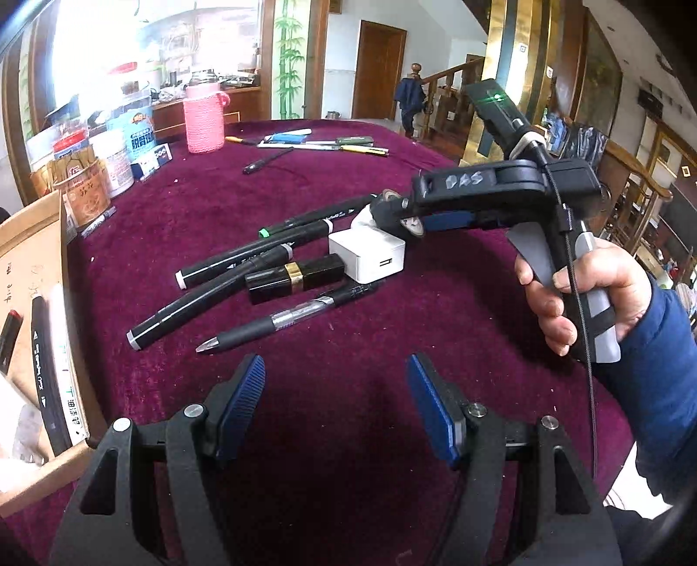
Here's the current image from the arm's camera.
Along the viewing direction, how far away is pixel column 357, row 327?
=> About 7.1 in.
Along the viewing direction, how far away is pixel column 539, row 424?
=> About 2.3 in.
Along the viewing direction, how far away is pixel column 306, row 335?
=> About 6.8 in.
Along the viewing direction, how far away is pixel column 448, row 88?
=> About 101.8 in.
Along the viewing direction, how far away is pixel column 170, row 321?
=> About 6.3 in.
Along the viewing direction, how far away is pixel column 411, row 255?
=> About 9.6 in.
